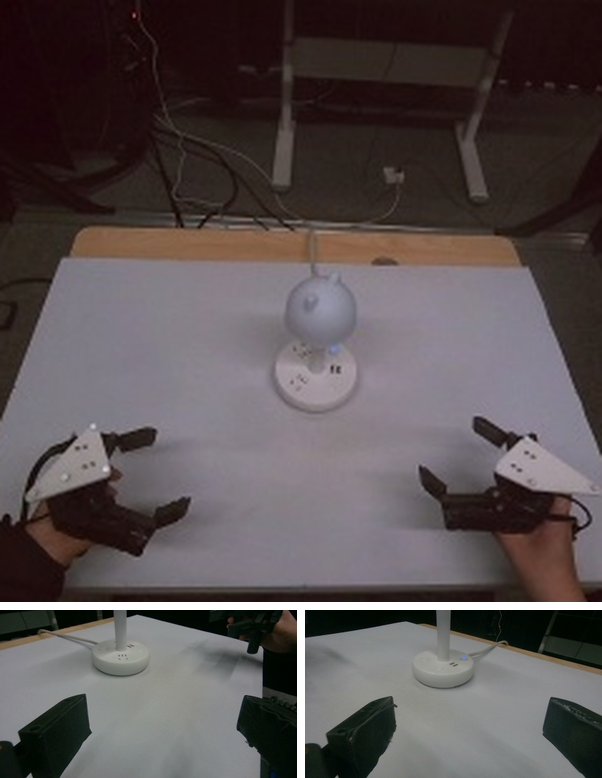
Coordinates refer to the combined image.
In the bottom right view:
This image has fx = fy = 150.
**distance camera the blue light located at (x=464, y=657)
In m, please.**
about 0.293 metres

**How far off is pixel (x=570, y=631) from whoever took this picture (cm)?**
about 135.2 centimetres

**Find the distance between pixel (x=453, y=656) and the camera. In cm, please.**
about 30.0 centimetres

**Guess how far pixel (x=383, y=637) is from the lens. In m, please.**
about 0.457 metres

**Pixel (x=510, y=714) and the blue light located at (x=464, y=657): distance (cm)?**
about 13.8 centimetres

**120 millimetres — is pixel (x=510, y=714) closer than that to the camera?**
nope

